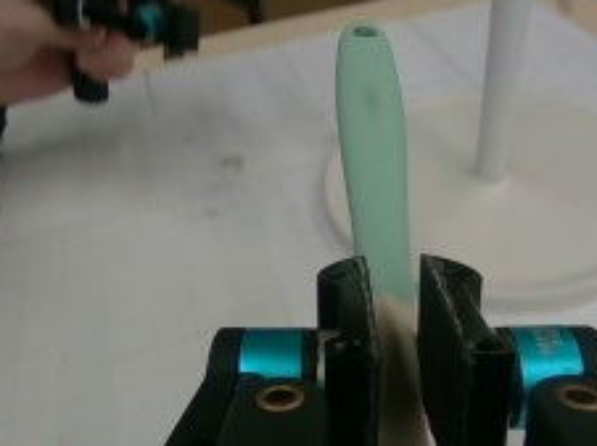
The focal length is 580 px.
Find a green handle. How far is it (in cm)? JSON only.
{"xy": [368, 93], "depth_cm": 16.1}
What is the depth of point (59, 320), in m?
0.318
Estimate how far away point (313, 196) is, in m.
0.376
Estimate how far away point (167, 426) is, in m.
0.266
